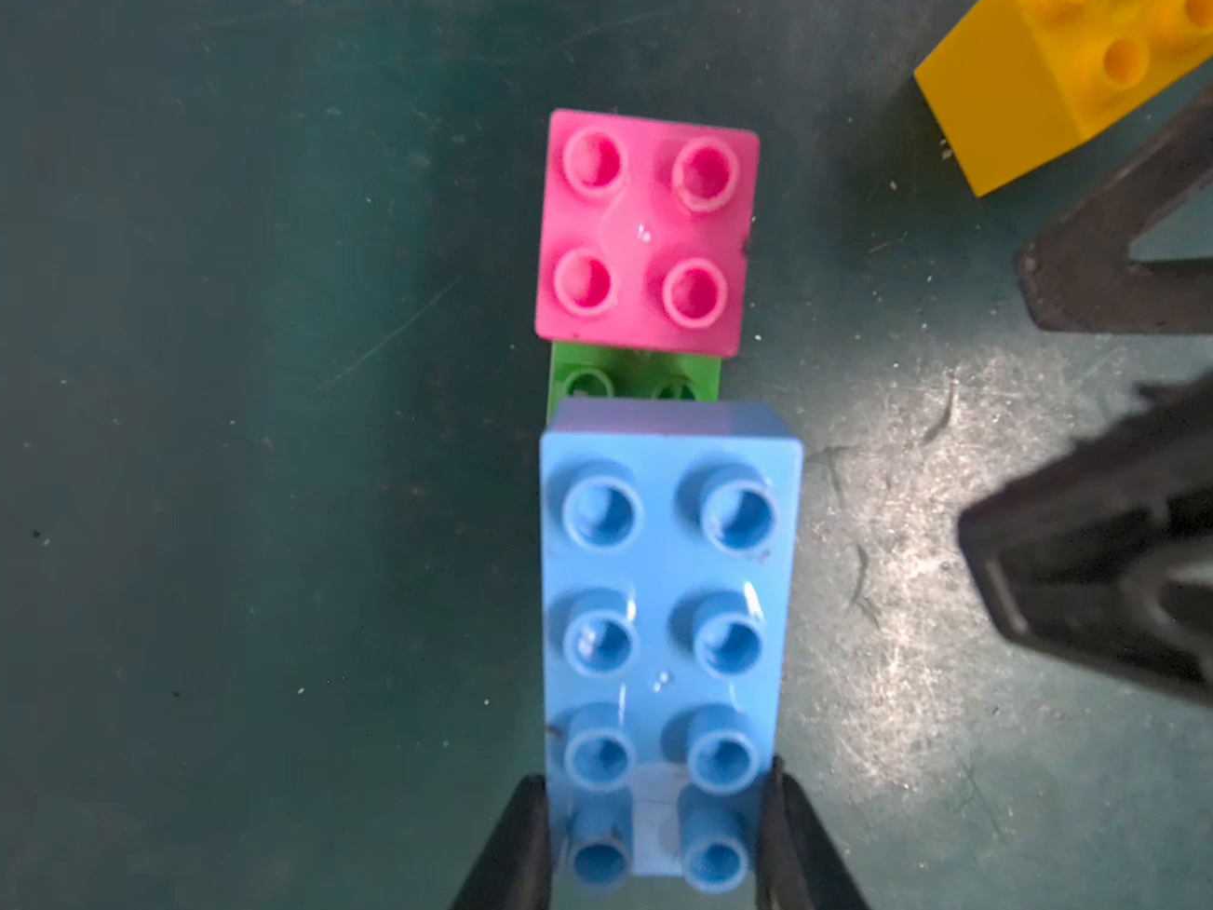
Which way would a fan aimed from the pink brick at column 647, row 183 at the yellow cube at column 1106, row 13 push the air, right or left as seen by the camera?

right

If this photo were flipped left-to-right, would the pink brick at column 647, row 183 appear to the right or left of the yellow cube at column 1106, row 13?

right

